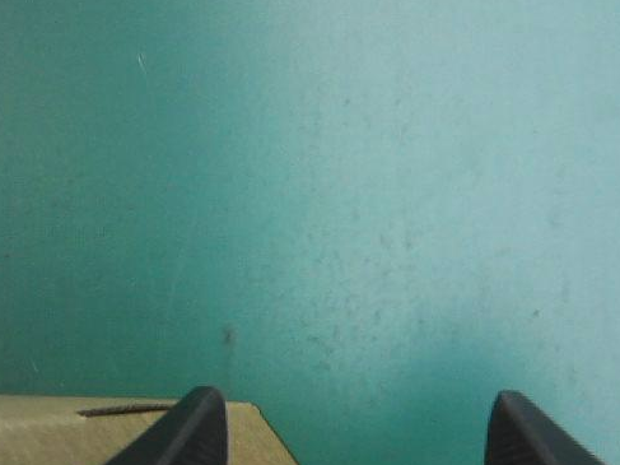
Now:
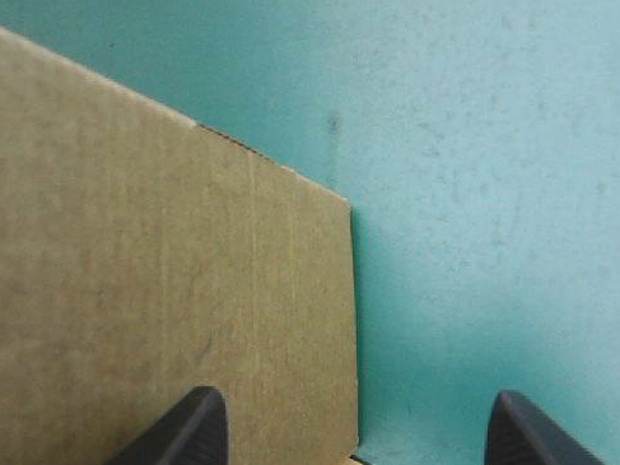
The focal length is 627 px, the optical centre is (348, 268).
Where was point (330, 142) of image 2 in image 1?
[224, 356]
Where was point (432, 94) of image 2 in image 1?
[318, 309]
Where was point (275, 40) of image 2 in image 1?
[167, 254]
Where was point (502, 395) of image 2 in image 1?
on the gripper
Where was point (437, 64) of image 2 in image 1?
[321, 280]
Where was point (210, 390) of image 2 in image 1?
on the gripper
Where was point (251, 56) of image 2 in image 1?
[144, 271]
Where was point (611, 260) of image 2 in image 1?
out of view
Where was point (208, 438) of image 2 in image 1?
on the gripper
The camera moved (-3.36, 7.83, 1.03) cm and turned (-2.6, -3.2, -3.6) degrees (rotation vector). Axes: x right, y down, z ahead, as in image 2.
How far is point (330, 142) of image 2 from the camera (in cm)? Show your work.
Match in image 1: (224, 356)
Lens distortion: small
Without the rotation = (224, 356) rotated by (2.6, 3.2, 3.6) degrees = (256, 320)
Parallax in y = 320 - 142 = 178 px
Pixels from centre = 320 - 268 = 52 px
Depth = (focal length * move down - pixels from centre * move ahead) / parallax = (627 * 7.83 - 52 * 1.03) / 178 = (4909.41 - 53.56) / 178 = 4855.85 / 178 = 27.3 cm
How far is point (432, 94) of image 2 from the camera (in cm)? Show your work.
Match in image 1: (318, 309)
Lens distortion: small
Without the rotation = (318, 309) rotated by (2.6, 3.2, 3.6) degrees = (351, 280)
Parallax in y = 280 - 94 = 186 px
Pixels from centre = 280 - 268 = 12 px
Depth = (focal length * move down - pixels from centre * move ahead) / parallax = (627 * 7.83 - 12 * 1.03) / 186 = (4909.41 - 12.36) / 186 = 4897.05 / 186 = 26.3 cm
